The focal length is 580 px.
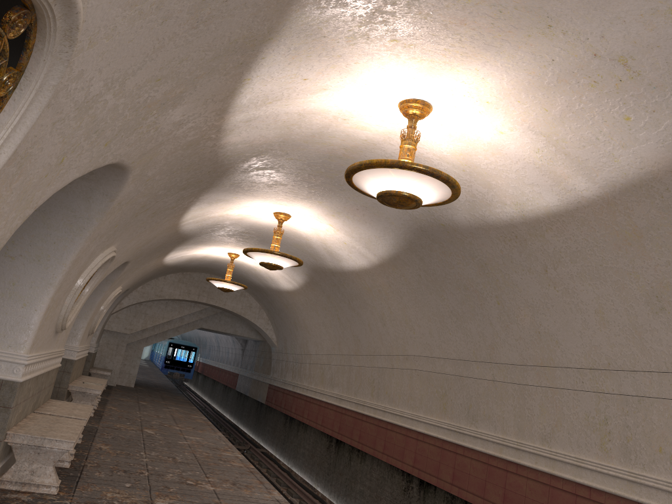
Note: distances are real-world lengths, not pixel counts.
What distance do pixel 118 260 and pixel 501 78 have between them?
6.53 meters

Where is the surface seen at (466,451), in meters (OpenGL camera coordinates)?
(1.82, -2.78, -8.12)

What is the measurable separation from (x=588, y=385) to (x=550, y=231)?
1702 millimetres

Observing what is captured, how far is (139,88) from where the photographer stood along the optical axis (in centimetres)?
325

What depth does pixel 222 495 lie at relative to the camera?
679 centimetres

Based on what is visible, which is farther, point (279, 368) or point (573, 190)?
point (279, 368)

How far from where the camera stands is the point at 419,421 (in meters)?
9.50

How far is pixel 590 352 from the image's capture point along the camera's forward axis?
6.08 metres

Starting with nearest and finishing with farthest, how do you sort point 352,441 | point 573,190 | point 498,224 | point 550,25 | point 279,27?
point 279,27 < point 550,25 < point 573,190 < point 498,224 < point 352,441

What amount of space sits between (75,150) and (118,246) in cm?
468

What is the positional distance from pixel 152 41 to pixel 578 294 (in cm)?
489

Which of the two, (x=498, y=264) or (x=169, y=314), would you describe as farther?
(x=169, y=314)

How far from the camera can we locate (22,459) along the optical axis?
5522 millimetres

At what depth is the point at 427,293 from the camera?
8847 mm

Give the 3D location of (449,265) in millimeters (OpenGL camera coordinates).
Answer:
(1542, -182, -7880)

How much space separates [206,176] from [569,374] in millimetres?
4672

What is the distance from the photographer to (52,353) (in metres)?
7.26

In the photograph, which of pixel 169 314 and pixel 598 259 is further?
pixel 169 314

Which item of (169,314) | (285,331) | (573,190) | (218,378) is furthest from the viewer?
(218,378)

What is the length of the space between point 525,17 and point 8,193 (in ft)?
10.5

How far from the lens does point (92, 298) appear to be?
11153 mm

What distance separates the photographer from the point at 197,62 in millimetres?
3478

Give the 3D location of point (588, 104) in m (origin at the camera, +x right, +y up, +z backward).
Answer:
(1.90, 1.11, -4.37)
